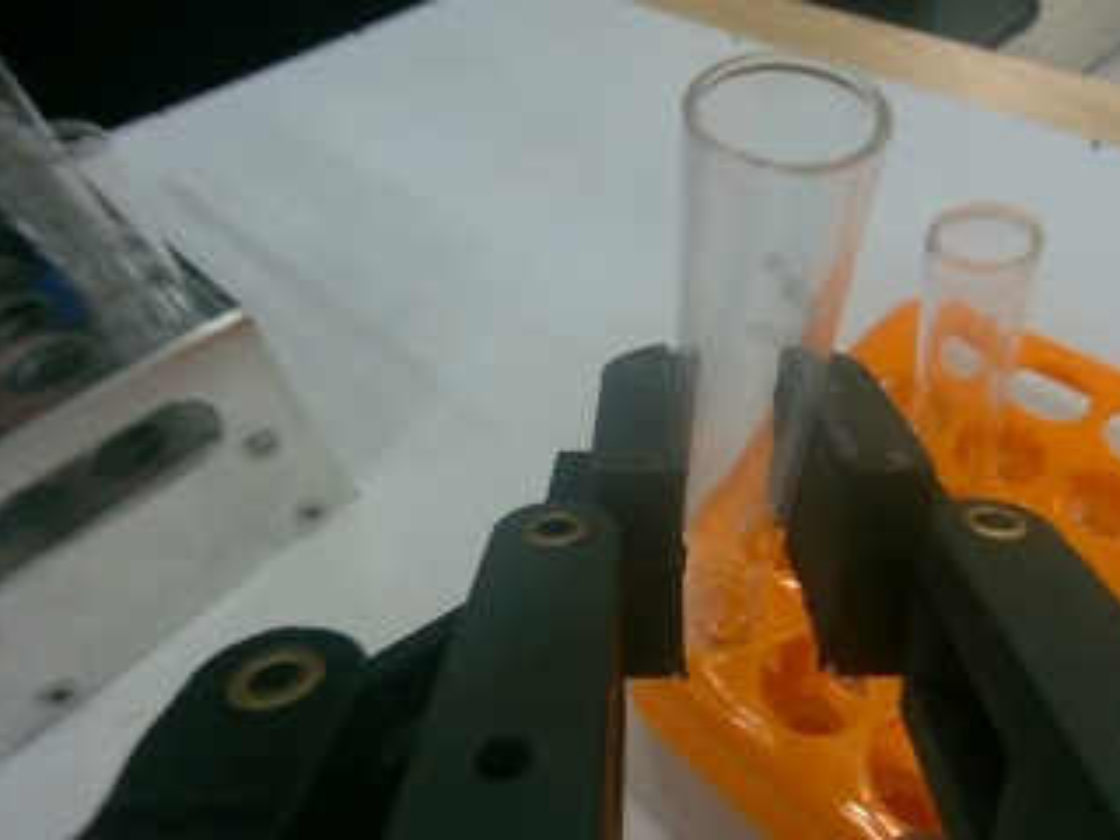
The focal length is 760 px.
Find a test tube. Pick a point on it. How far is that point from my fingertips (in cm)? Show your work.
Where the fingertips would meet: pixel (734, 478), depth ≈ 11.2 cm
Test tube: pixel (981, 253), depth ≈ 10.5 cm
Ahead = object depth − fingertip depth = 10.5 − 11.2 = -0.7 cm
Right of the fingertips ≈ 3.4 cm
Down from the fingertips ≈ -3.2 cm
Straight-line distance = √(ahead² + right² + down²) = √((-0.7)² + 3.4² + (-3.2)²) = 4.7 cm
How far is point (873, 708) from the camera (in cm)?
12.8
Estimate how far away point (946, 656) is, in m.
0.075
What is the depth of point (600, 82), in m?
0.394
